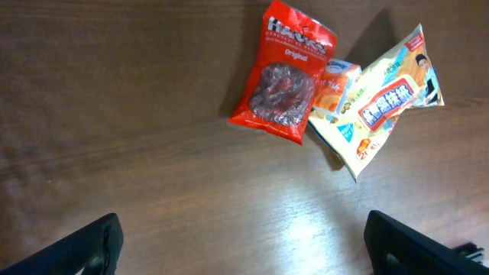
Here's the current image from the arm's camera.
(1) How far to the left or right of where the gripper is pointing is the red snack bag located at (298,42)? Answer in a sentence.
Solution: The side-to-side move that centers the gripper on the red snack bag is 68 millimetres right.
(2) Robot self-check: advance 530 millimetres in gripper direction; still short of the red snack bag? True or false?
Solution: false
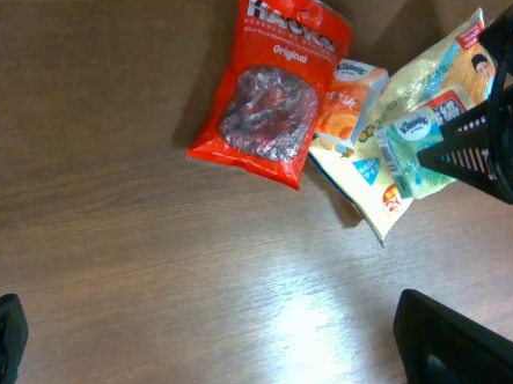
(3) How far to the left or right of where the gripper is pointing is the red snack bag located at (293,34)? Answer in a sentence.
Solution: The side-to-side move that centers the gripper on the red snack bag is 68 millimetres right.
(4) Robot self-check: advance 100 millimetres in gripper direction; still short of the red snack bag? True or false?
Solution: true
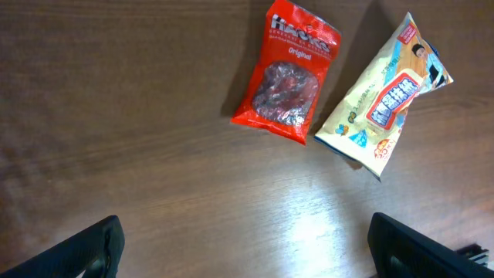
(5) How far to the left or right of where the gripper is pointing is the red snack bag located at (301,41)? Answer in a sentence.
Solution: The side-to-side move that centers the gripper on the red snack bag is 67 millimetres right.
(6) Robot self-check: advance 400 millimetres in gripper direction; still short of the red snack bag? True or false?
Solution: false
